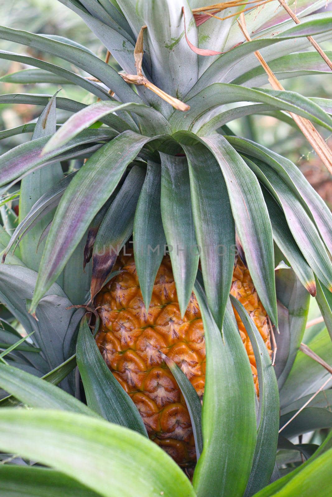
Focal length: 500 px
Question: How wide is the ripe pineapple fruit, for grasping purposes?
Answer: I'd put it at 0.119 m.

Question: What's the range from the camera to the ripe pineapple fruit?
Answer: The ripe pineapple fruit sits about 0.344 m away.

